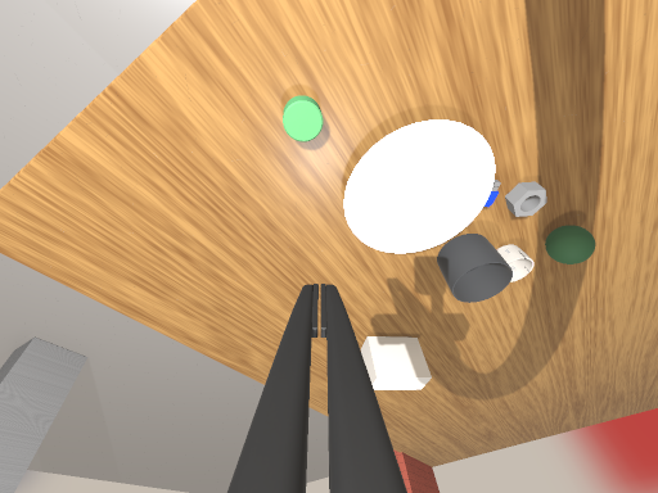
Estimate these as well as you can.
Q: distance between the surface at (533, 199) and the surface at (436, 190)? approx. 133 millimeters
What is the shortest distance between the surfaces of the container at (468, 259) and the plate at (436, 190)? approx. 22 millimeters
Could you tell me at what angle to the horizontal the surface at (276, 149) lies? approx. 0°
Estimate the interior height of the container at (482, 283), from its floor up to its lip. approx. 54 millimeters
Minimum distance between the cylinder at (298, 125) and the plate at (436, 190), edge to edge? approx. 52 millimeters
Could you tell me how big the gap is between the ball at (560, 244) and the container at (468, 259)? approx. 70 millimeters
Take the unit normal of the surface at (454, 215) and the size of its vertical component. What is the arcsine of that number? approx. 69°
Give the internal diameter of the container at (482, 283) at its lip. approx. 78 millimeters
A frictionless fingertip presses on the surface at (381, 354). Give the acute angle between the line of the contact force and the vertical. approx. 90°
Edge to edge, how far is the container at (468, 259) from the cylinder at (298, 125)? approx. 251 millimeters
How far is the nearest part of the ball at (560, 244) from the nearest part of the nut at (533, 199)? approx. 62 millimeters
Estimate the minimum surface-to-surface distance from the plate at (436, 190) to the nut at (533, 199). approx. 37 millimeters
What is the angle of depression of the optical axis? approx. 49°
